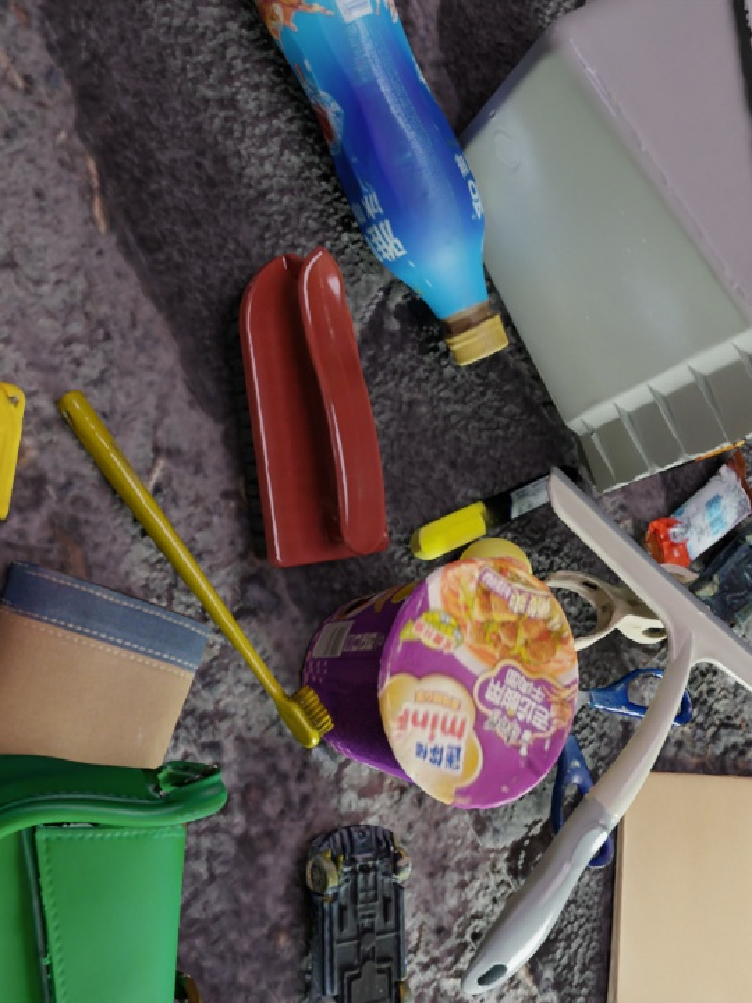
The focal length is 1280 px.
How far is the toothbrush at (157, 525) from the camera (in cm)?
57.1
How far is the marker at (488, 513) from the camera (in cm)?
69.6
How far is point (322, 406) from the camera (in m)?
0.568
